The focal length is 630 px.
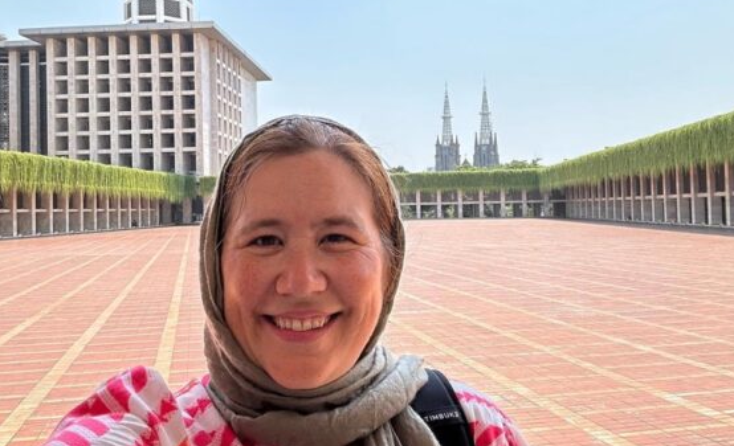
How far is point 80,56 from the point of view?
50318 mm

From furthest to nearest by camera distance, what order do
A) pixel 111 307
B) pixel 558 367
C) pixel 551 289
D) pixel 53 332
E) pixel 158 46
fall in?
pixel 158 46, pixel 551 289, pixel 111 307, pixel 53 332, pixel 558 367

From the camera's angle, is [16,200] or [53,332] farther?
[16,200]

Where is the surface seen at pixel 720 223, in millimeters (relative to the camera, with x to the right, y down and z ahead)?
(14927, -35, 27428)

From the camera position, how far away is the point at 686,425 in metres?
3.87

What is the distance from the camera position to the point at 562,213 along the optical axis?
53.0 meters

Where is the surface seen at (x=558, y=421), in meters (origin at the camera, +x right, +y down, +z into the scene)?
(1.16, 1.20, 3.96)

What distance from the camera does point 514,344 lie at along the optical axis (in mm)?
6010

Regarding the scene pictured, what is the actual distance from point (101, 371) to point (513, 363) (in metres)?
3.38

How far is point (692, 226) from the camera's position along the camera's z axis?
28.1 meters

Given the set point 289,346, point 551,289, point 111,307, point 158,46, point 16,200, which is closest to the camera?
point 289,346

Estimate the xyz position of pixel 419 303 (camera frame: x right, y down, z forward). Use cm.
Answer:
(70, 109, 868)

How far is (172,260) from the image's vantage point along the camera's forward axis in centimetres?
1571

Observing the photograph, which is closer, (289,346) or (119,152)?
(289,346)

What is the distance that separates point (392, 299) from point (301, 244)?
31 centimetres

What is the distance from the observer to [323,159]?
112cm

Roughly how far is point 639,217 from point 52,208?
31.4 metres

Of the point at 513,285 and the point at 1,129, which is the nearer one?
the point at 513,285

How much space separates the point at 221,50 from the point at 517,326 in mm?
52547

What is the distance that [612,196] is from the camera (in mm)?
39916

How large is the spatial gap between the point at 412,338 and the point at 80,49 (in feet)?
173

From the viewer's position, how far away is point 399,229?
1.29m

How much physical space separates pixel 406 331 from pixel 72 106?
2006 inches
